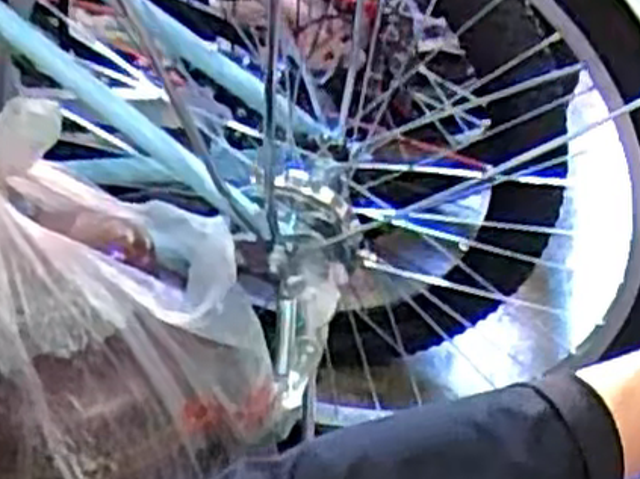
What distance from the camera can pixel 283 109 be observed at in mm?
837

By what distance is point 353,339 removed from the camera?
1.04 meters

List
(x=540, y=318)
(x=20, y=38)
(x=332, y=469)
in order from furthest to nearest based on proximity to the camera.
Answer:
(x=540, y=318), (x=20, y=38), (x=332, y=469)

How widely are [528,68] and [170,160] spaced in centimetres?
27.1

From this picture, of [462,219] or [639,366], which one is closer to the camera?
[639,366]

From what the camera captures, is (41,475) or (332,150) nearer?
(41,475)

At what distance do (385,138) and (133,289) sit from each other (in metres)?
0.27

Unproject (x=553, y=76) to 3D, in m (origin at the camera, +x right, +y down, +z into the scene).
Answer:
(0.168, -0.117, 0.738)

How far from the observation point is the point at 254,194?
751 millimetres

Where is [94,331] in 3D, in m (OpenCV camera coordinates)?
(-0.140, 0.058, 0.649)

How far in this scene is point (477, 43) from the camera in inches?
32.79

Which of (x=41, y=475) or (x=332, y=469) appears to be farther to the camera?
(x=41, y=475)

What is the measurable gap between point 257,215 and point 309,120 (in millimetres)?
116

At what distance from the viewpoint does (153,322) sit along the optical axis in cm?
65.9

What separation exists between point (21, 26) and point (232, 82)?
0.17 meters

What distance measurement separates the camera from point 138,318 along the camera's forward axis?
0.66 meters

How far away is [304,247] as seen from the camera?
0.75 m

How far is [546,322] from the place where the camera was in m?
1.12

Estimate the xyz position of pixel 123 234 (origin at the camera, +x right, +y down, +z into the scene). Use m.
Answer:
(-0.141, -0.002, 0.754)

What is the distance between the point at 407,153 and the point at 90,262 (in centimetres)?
28.2

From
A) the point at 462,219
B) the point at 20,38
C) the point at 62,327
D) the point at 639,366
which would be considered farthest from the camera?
the point at 462,219

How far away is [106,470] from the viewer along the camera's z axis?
0.65 metres

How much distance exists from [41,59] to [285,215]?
203 millimetres
